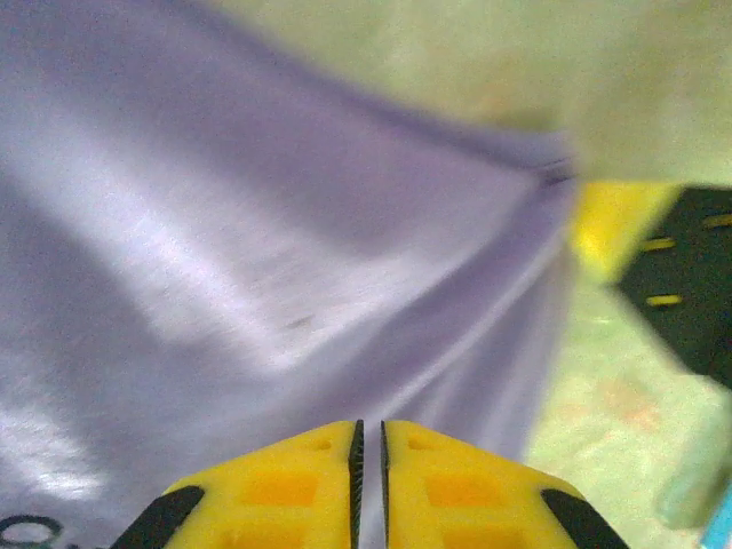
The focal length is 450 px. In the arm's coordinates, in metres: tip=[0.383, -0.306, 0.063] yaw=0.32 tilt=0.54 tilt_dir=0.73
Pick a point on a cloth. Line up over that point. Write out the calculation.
Cloth: pixel (255, 254)
Spot straight below the gripper: (293, 329)
Error right in the picture ≈ -0.010 m
Error up in the picture ≈ 0.025 m
Picture right, in the arm's axes = (cos(yaw), sin(yaw)) = (cos(0.32), sin(0.32)) = (0.949, 0.315)
Picture up, in the arm's axes = (-sin(yaw), cos(yaw)) = (-0.315, 0.949)
Move = error right × picture right + error up × picture up = -0.010 × (0.949, 0.315) + 0.025 × (-0.315, 0.949) = (-0.017, 0.021) m
Target = tip + move = (0.383, -0.306) + (-0.017, 0.021) = (0.366, -0.285) m
Distance to move = √((-0.017)² + 0.021²) = 0.027 m
Lined up before moving (within 0.02 m)? 0.027 ≥ 0.02, so no
